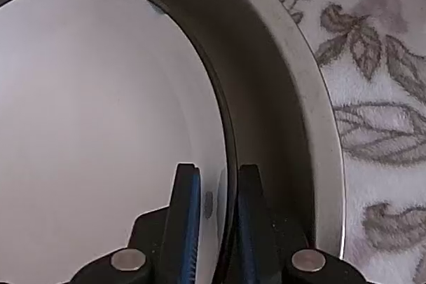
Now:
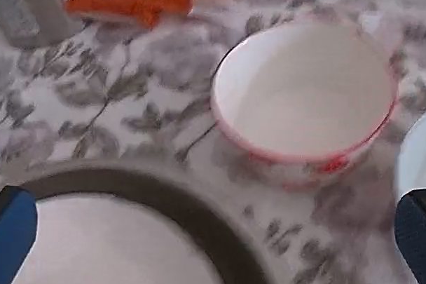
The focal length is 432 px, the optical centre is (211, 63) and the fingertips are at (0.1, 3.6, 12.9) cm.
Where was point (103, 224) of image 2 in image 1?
[57, 18]
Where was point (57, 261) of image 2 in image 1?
[16, 78]
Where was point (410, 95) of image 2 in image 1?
out of view
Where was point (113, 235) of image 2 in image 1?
[70, 27]
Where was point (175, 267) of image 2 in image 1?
[143, 40]
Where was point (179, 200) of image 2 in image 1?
out of view
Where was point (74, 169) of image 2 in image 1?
out of view
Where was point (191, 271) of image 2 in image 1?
[160, 36]
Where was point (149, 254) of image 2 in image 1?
[113, 36]
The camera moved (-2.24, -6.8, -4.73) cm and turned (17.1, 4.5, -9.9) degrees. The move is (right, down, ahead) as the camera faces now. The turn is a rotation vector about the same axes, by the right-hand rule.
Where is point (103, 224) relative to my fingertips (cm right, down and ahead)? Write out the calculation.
Match in image 1: (57, 18)
Lens distortion: too large to triangulate
Depth ≈ 22.2 cm
Right of the camera ≈ -6.0 cm
Down from the camera ≈ 8.9 cm
Offset = (right, down, depth) - fingertips = (-6.0, 8.9, 22.2) - (0.1, 3.6, 12.9) = (-6.1, 5.3, 9.3) cm
Is that point where the fingertips would close? no
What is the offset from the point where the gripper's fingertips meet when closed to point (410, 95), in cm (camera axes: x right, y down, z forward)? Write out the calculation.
Match in image 1: out of view, so can't triangulate
Depth ≈ 30.2 cm
Right of the camera ≈ 15.0 cm
Down from the camera ≈ 2.4 cm
Offset = (right, down, depth) - fingertips = (15.0, 2.4, 30.2) - (0.1, 3.6, 12.9) = (14.9, -1.2, 17.3) cm
Is that point where the fingertips would close? no
